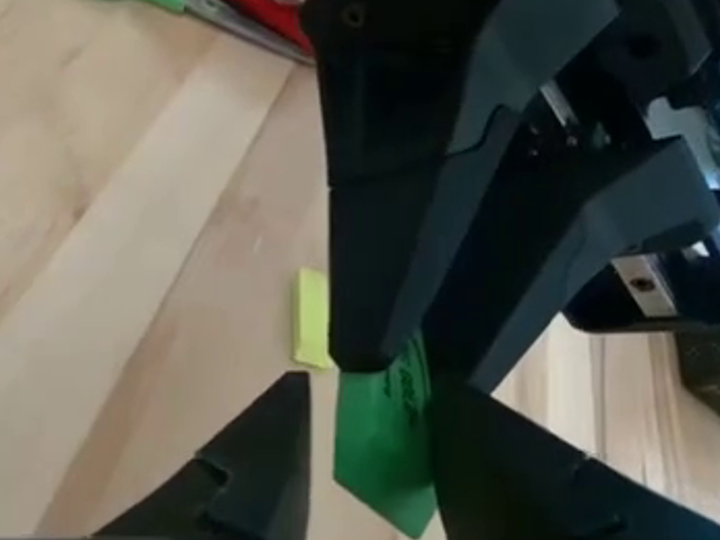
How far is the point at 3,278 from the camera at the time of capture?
23.7 cm

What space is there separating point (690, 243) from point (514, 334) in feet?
0.197

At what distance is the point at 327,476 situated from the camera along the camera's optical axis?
0.285 m

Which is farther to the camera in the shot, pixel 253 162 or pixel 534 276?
pixel 253 162

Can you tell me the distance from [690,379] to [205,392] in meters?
0.419

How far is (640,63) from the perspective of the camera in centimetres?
15.1

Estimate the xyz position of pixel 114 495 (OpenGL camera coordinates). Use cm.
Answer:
(-8.5, -7.8, -22.4)

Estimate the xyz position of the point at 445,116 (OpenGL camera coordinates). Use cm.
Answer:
(1.4, 2.6, -11.5)

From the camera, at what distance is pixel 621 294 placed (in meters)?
0.207

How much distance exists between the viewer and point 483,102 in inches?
4.54

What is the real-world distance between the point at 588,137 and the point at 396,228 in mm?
66

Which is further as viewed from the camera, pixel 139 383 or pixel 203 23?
pixel 203 23

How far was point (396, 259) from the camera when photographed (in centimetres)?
11.0

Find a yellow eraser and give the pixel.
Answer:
(315,321)

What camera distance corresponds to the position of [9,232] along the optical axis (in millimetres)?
248

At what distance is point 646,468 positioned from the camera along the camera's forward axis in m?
0.446

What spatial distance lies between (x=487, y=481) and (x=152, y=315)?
0.214m

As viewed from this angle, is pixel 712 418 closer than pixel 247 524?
No
